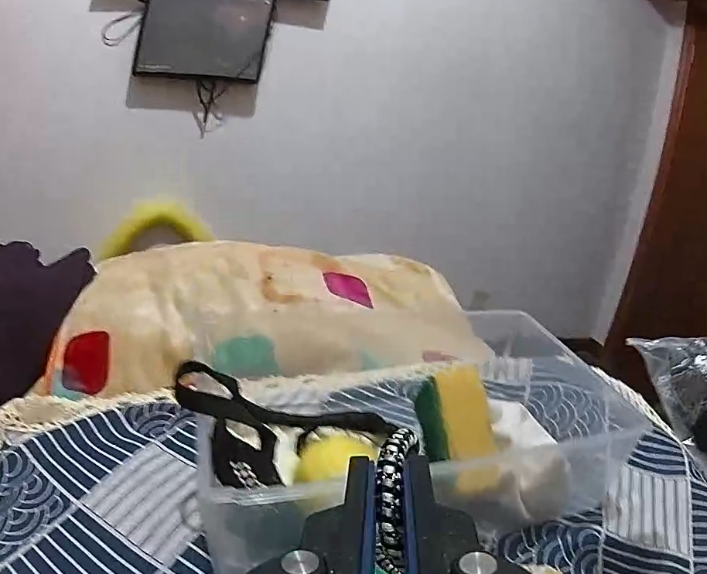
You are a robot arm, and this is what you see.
greater camera distance (the spot at (506, 502), the spot at (100, 211)): the spot at (100, 211)
larger camera distance the spot at (532, 328) or the spot at (180, 296): the spot at (180, 296)
far object the spot at (13, 533) vs the spot at (364, 107): the spot at (364, 107)
range to the spot at (636, 240): 214.4 cm
